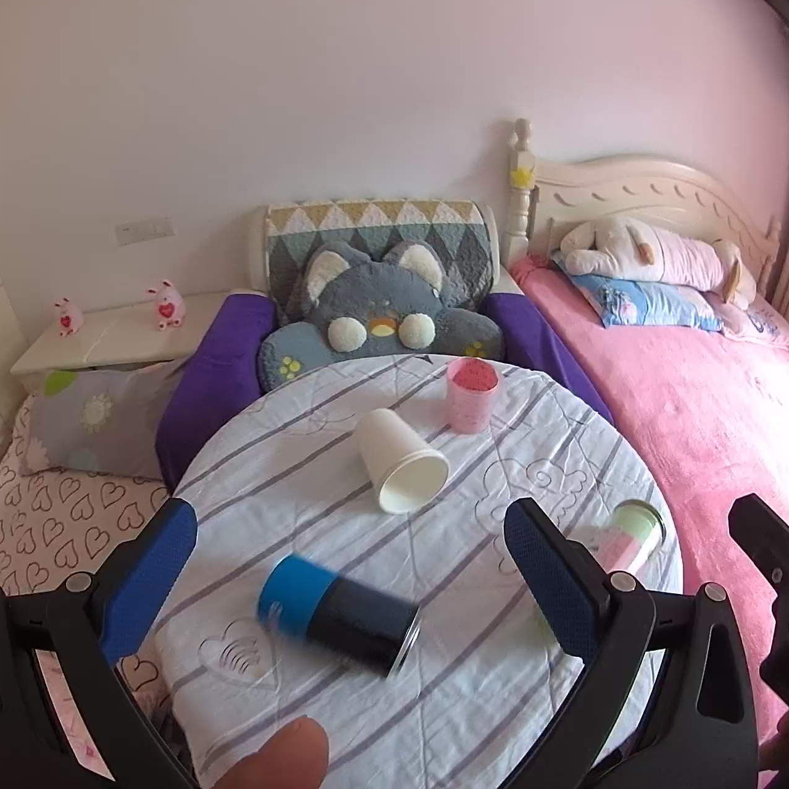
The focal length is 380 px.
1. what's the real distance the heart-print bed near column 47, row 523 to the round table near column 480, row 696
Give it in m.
approx. 1.148 meters
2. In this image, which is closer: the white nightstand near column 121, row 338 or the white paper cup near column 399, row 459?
the white paper cup
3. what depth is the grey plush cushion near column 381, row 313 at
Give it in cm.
approx. 96.9 centimeters
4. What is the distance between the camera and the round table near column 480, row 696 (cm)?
approx. 21.4 centimeters
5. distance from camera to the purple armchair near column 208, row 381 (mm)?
approx. 784 millimeters
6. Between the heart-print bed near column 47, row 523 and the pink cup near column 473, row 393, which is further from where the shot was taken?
the heart-print bed
